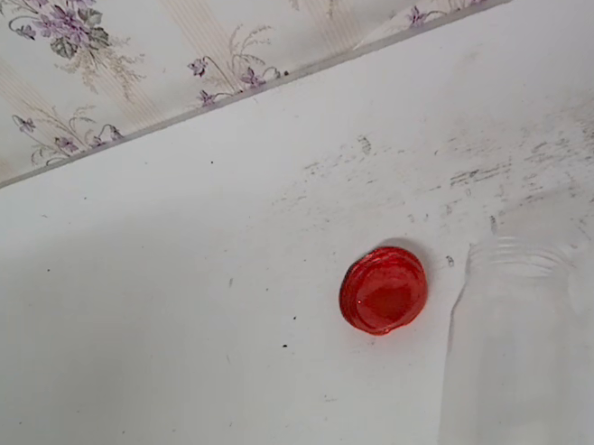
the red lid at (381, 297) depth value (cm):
44.1
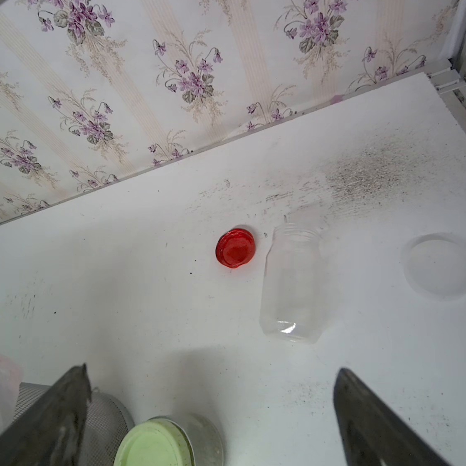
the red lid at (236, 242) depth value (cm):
45.2
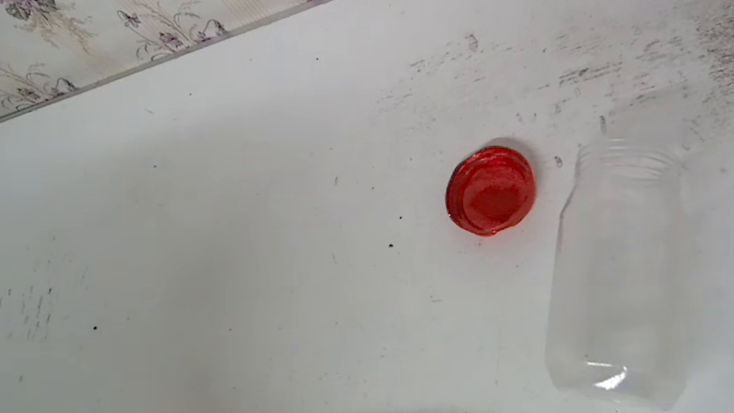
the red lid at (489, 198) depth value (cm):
44.0
